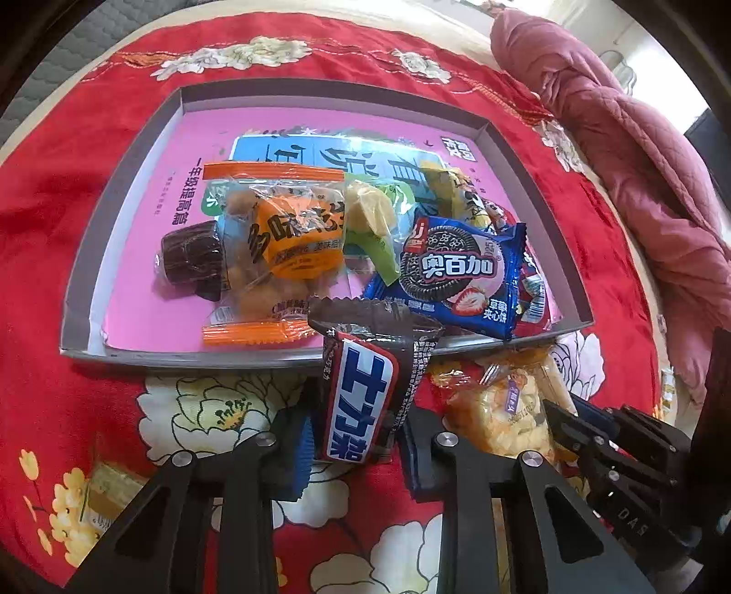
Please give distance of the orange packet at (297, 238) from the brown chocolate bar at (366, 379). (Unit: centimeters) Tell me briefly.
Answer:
They're about 5.5 cm apart.
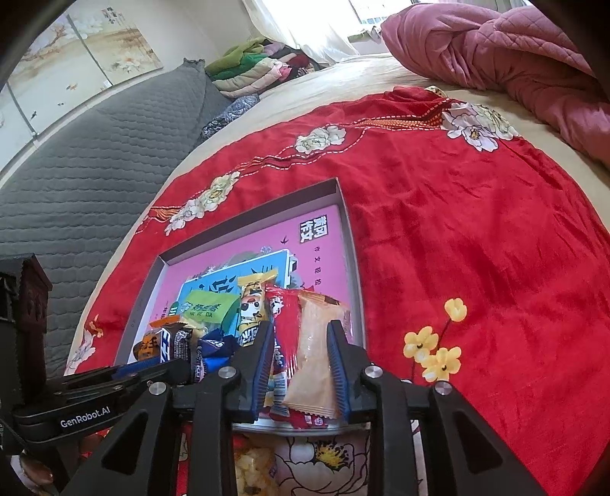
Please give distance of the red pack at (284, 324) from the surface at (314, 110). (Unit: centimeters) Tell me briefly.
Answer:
They're about 52.9 cm apart.
